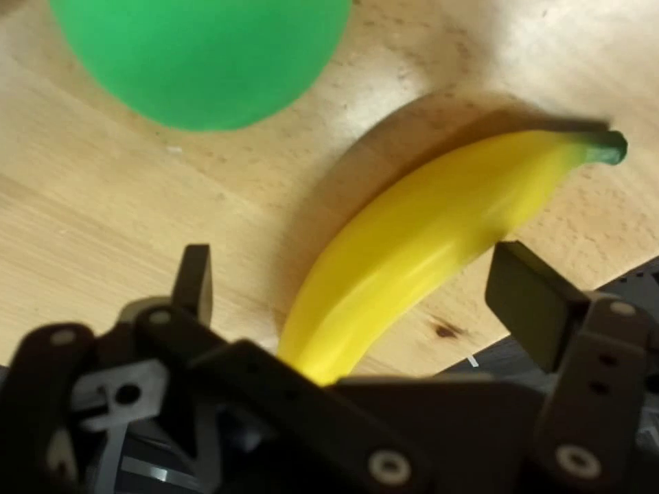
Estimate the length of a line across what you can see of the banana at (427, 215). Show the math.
True size ≈ 3.3 cm
Endpoints: (400, 180), (465, 265)
Apparent size = √((465 − 400)² + (265 − 180)²) = 107 px
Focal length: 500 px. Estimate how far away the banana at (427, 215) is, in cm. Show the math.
Depth = focal length × true size ÷ apparent size = 500 × 3.3 ÷ 107 = 15.4 cm
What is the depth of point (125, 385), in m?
0.106
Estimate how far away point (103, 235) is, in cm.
19.9
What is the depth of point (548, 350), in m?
0.129
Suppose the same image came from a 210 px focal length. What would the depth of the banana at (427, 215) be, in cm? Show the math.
Depth = focal length × true size ÷ apparent size = 210 × 3.3 ÷ 107 = 6.5 cm
